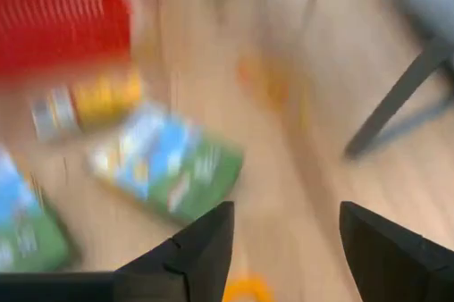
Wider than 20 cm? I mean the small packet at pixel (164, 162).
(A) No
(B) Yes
(A) No
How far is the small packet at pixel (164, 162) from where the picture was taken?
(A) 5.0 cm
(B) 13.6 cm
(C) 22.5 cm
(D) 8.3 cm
(C) 22.5 cm
